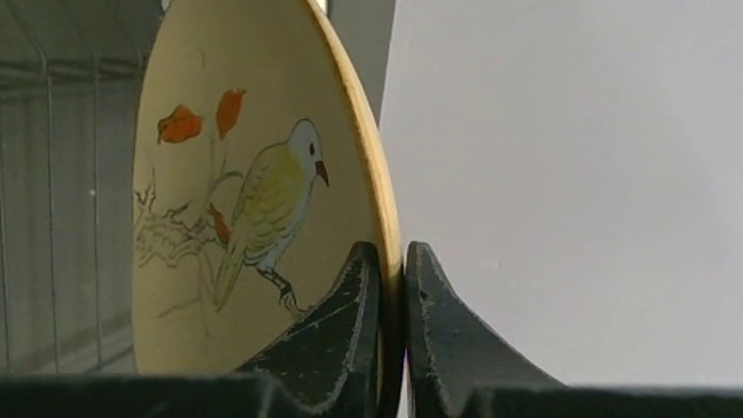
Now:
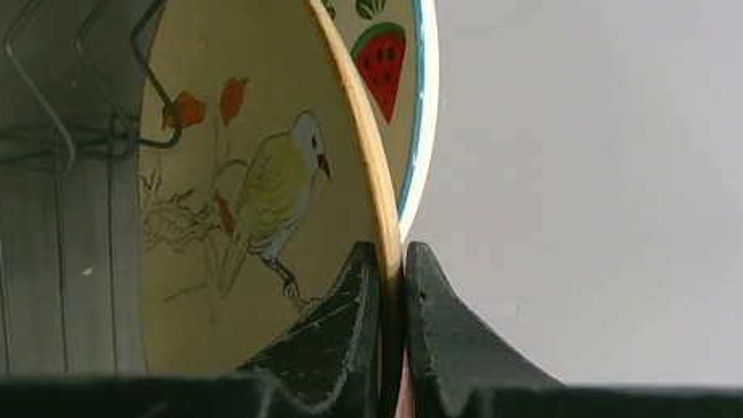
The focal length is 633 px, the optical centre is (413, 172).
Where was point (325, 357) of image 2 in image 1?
on the gripper
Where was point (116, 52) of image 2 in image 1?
[107, 7]
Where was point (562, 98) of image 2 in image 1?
[539, 75]
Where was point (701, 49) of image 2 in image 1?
[670, 32]
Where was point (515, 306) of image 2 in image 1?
[490, 269]
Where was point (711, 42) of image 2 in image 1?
[679, 26]
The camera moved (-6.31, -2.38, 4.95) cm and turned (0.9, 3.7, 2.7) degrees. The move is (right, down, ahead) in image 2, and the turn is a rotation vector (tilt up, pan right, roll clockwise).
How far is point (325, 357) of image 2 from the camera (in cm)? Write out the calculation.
In image 1: it moves with the camera, so can't triangulate
Depth by eye ≈ 8.3 cm
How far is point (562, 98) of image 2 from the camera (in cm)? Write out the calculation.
In image 1: (539, 75)
Lens distortion: small
Without the rotation = (539, 75) rotated by (-0.9, -3.7, -2.7) degrees = (492, 81)
Disparity in x = 492 − 562 = -70 px
Pixels from centre = 492 − 413 = 79 px
Depth = (focal length × move right − pixels from centre × move ahead) / disparity = (633 × (-6.31) − 79 × 4.95) / (-70) = (-3994.23 − 391.05) / (-70) = -4385.28 / (-70) = 62.6 cm
